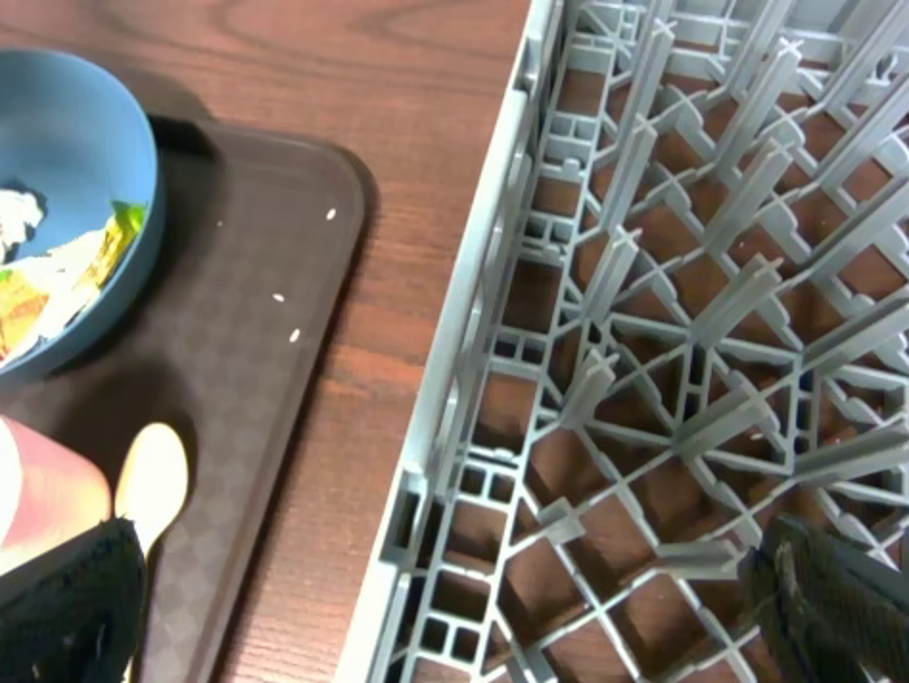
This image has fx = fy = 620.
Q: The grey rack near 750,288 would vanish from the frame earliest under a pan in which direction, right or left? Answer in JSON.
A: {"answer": "left"}
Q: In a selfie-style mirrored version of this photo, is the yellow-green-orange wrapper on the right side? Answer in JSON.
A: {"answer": "yes"}
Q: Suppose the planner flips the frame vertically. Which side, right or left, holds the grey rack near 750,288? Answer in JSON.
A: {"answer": "right"}
